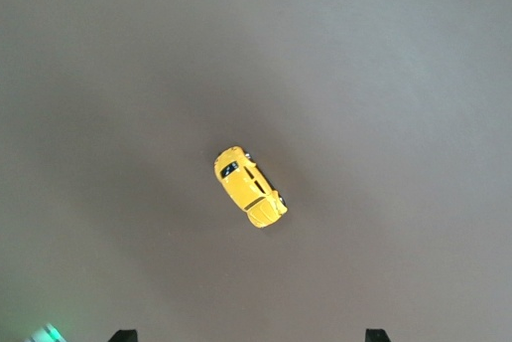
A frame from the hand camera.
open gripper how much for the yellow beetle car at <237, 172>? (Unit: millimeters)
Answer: Around 47 millimeters, I'd say.
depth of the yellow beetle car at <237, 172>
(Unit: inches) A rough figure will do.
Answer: 18 inches, roughly.
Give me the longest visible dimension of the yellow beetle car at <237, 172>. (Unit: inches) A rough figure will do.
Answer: Around 4 inches long.
